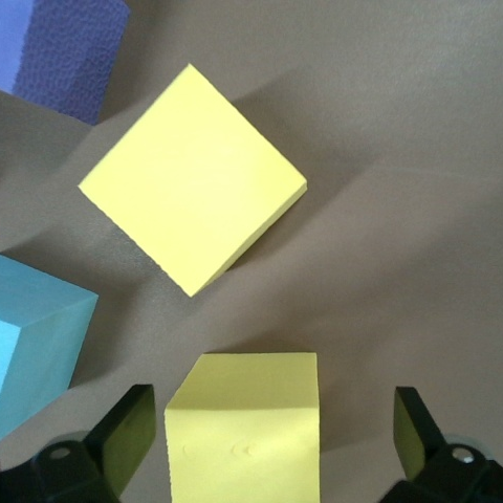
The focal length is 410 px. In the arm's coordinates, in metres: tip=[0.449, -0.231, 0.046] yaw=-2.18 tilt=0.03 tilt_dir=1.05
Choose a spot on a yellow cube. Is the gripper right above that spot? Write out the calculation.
Yellow cube: at (243, 430)
Where the gripper would land: (274, 409)
Gap right in the image ≈ -0.012 m
Gap up in the image ≈ -0.005 m
Image right, in the arm's axes = (cos(yaw), sin(yaw)) = (cos(-2.18), sin(-2.18)) = (-0.572, -0.820)
Image up, in the arm's axes = (-sin(yaw), cos(yaw)) = (0.820, -0.572)
Move = gap right * image right + gap up * image up = -0.012 * (-0.572, -0.820) + (-0.005) * (0.820, -0.572) = (0.003, 0.013) m
Target = tip + move = (0.449, -0.231) + (0.003, 0.013) = (0.452, -0.218) m
Length of the move = sqrt(0.003^2 + 0.013^2) = 0.013 m
Lined up (within 0.02 m)? 0.013 < 0.02, so yes
